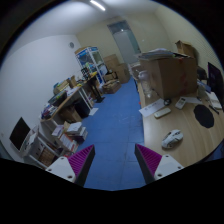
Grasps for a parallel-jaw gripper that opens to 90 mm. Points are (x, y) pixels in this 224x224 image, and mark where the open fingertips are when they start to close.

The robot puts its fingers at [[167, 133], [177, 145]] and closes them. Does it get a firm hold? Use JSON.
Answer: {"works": true}

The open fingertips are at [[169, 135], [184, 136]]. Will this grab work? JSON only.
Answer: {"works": false, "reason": "finger_hits_object"}

